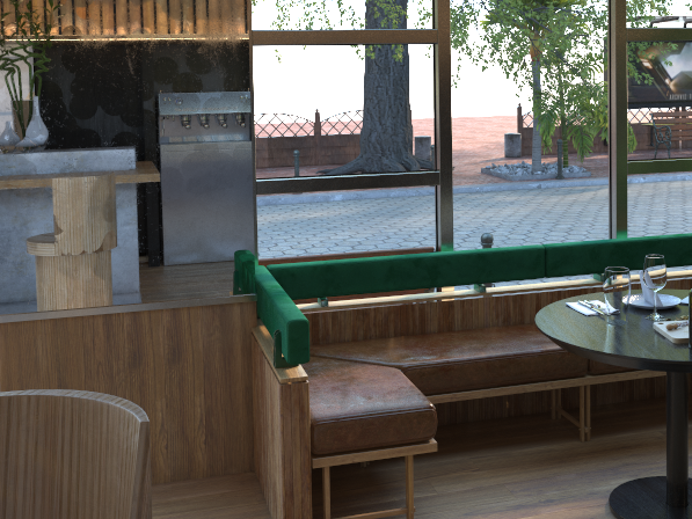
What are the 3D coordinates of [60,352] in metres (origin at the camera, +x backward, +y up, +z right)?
(-4.41, -0.37, -1.16)

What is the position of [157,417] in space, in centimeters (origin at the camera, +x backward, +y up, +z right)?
(-455, -66, -79)

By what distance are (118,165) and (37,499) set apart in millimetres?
2340

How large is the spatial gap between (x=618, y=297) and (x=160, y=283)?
6.22 ft

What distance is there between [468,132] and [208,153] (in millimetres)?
1397

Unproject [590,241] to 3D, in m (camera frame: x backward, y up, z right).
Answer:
(-5.16, 0.09, 1.24)

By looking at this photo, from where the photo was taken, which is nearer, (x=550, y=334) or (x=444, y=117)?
(x=550, y=334)

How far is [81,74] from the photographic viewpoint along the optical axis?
423cm

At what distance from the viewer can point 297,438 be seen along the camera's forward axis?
388 cm

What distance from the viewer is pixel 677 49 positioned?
5.28 metres

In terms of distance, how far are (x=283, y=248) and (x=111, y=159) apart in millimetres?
1013

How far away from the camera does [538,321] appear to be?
158 inches

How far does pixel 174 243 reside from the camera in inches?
175

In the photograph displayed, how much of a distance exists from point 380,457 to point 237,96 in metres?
1.60

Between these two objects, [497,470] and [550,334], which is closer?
[550,334]

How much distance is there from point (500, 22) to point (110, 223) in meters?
2.12

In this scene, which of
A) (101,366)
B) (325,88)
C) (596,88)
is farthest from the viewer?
(596,88)

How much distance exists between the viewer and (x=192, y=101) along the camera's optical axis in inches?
171

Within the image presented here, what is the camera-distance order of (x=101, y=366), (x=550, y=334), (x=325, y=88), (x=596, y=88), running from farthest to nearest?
1. (x=596, y=88)
2. (x=325, y=88)
3. (x=101, y=366)
4. (x=550, y=334)

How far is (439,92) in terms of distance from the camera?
497cm

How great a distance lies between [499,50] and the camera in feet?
16.6

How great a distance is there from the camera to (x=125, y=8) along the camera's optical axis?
13.9ft

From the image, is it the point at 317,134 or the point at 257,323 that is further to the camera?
the point at 317,134
